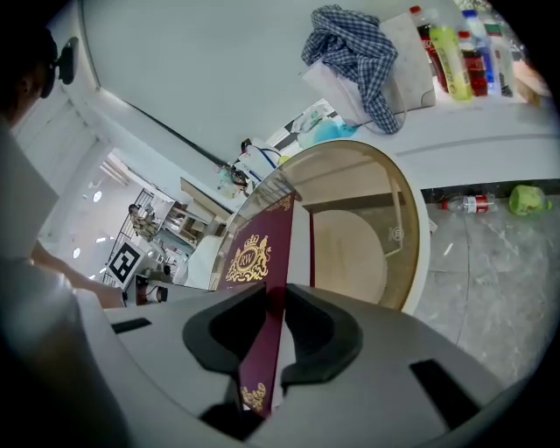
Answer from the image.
I wonder if the surface at (221, 155) is further away from the camera than the surface at (159, 215).
A: Yes
B: No
B
I'm trying to tell which is farther from the camera, the surface at (269, 138) or the surface at (183, 210).
A: the surface at (183, 210)
B: the surface at (269, 138)
A
For this image, is the surface at (192, 234) less than 200 centimetres away from the camera?
A: No
B: Yes
A
i need the depth for the surface at (270, 164)
A: 257 centimetres
B: 62 centimetres
C: 31 centimetres
D: 126 centimetres
B
